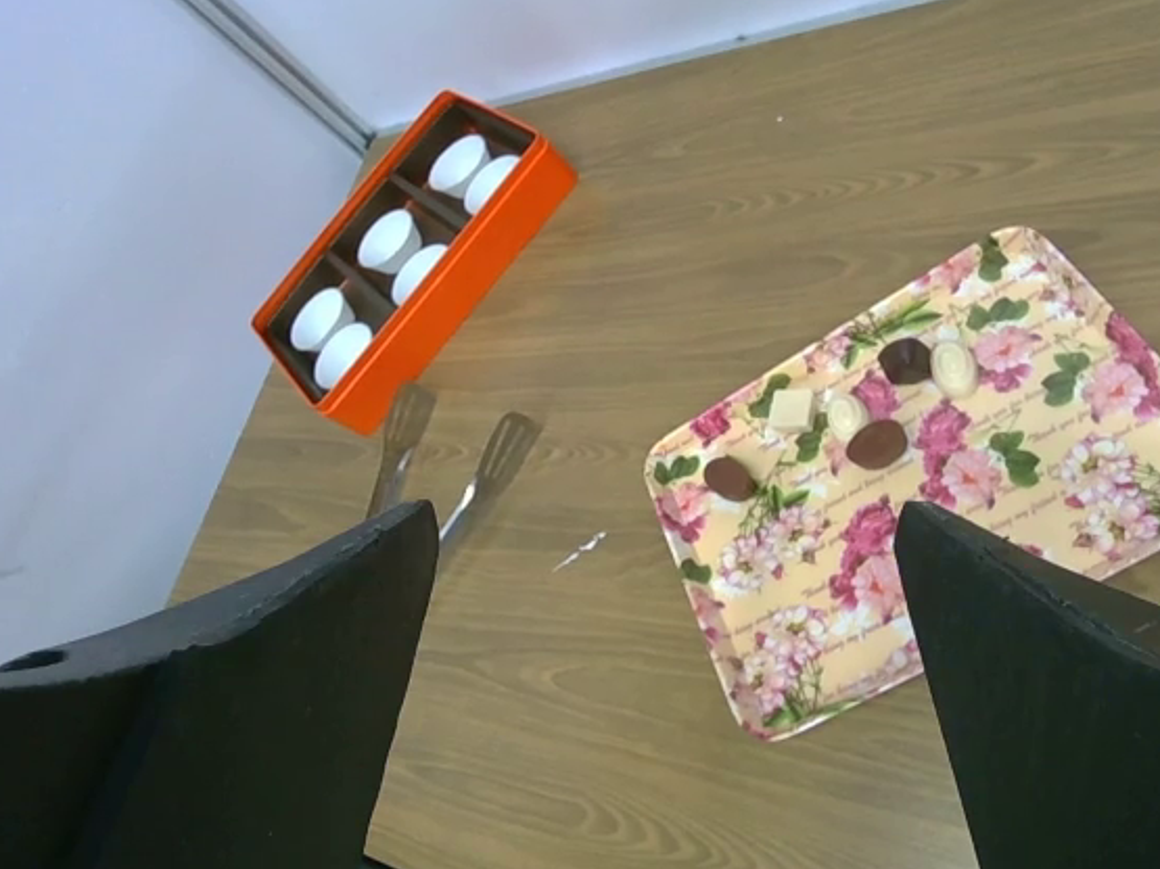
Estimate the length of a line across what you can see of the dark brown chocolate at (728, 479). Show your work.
Real size ≈ 3.5 cm
Opposite edges: (710, 461), (747, 498)
Size in pixels = √((747 - 710)² + (498 - 461)²) = 52 px
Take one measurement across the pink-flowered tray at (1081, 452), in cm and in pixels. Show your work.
Real size ≈ 29.7 cm
Opposite edges: (690, 599), (1152, 351)
Size in pixels = √((1152 - 690)² + (599 - 351)²) = 524 px
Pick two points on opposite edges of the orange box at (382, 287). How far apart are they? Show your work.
Real size ≈ 32.4 cm
Opposite edges: (299, 391), (518, 122)
Size in pixels = √((518 - 299)² + (391 - 122)²) = 347 px
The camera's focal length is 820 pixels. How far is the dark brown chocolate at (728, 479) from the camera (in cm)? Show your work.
Distance = focal length × real size / size in pixels = 820 × 3.5 / 52 = 55.2 cm
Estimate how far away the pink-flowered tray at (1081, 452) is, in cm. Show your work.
Distance = focal length × real size / size in pixels = 820 × 29.7 / 524 = 46.5 cm
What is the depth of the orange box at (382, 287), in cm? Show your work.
Distance = focal length × real size / size in pixels = 820 × 32.4 / 347 = 76.6 cm
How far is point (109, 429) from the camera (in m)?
0.80
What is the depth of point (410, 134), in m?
0.84
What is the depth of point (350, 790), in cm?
11.4
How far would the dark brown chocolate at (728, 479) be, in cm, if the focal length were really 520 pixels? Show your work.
Distance = focal length × real size / size in pixels = 520 × 3.5 / 52 = 35.0 cm
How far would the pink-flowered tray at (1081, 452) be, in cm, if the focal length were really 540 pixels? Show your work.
Distance = focal length × real size / size in pixels = 540 × 29.7 / 524 = 30.6 cm
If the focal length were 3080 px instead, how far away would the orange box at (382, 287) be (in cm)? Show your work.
Distance = focal length × real size / size in pixels = 3080 × 32.4 / 347 = 287.6 cm
